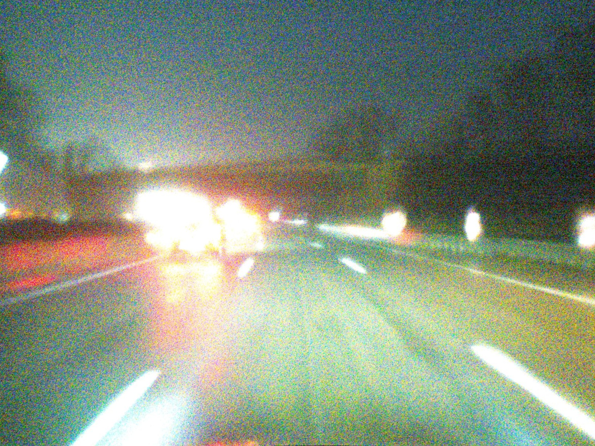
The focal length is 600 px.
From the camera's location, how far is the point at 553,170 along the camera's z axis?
37.2 metres

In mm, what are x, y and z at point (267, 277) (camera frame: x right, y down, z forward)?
(-818, 1413, 16426)

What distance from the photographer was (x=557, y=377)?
19.4 ft

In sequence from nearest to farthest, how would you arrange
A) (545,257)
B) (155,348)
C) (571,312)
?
(155,348) < (571,312) < (545,257)

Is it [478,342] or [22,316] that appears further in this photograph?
[22,316]

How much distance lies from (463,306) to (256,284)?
17.9 feet

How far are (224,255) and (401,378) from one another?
15668 millimetres

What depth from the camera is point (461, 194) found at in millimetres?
29433

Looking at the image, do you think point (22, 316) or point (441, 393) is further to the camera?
point (22, 316)

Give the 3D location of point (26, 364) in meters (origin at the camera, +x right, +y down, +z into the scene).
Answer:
(-2.86, 1.43, 6.42)

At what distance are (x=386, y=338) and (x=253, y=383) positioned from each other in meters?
2.79

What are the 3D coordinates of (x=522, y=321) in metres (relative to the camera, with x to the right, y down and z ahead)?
(3.52, 1.47, 9.34)

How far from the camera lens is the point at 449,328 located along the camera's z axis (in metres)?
8.74

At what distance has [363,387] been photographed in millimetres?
5596

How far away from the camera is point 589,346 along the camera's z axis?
7421mm

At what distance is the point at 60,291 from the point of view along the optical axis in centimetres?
1391

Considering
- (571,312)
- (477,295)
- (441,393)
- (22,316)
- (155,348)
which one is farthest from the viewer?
(477,295)

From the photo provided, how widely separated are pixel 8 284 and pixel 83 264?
5185 mm

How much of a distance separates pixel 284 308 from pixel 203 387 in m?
5.12

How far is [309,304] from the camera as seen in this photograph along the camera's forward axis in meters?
11.3

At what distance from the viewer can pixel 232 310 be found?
1054 cm

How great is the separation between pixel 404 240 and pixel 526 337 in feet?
112

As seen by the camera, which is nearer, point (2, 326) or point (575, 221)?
point (2, 326)
